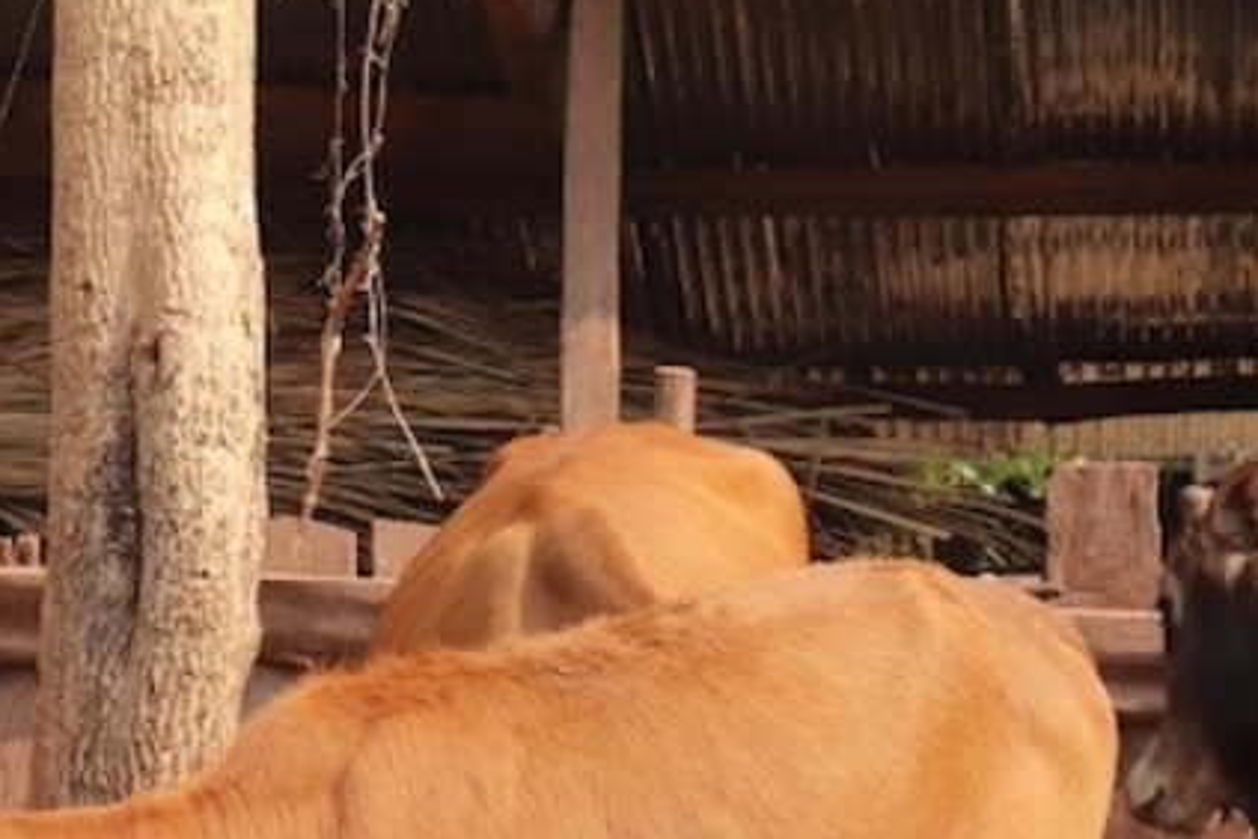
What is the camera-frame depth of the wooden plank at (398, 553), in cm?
876.6
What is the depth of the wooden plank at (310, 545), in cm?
863.3
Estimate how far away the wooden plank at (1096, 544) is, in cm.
839.8
